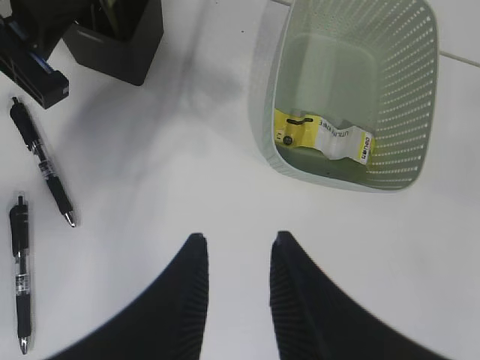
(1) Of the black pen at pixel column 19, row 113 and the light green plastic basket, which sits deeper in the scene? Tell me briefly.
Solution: The light green plastic basket is deeper.
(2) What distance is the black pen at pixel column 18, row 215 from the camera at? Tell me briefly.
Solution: About 36 cm.
